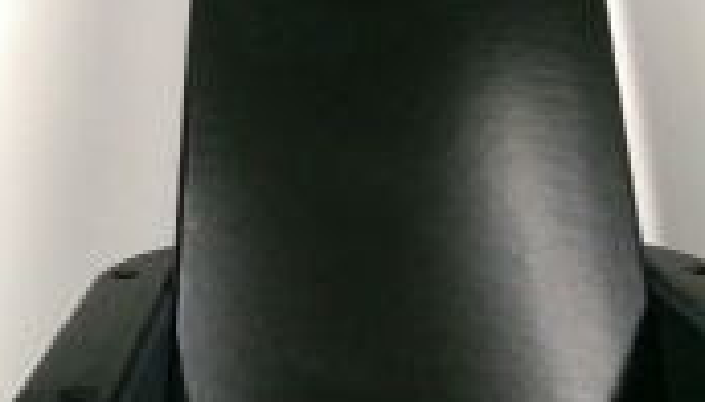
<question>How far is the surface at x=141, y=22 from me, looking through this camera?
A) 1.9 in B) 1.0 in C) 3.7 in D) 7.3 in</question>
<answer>D)</answer>
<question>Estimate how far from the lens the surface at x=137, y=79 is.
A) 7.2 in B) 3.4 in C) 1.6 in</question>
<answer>A)</answer>
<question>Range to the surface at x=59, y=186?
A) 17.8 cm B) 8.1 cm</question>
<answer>A)</answer>
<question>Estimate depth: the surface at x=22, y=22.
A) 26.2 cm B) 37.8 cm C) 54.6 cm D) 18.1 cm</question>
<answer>D)</answer>
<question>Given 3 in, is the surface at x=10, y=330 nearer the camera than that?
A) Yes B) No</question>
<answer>B)</answer>
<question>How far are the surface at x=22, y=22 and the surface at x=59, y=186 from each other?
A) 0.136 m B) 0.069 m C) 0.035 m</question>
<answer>C)</answer>
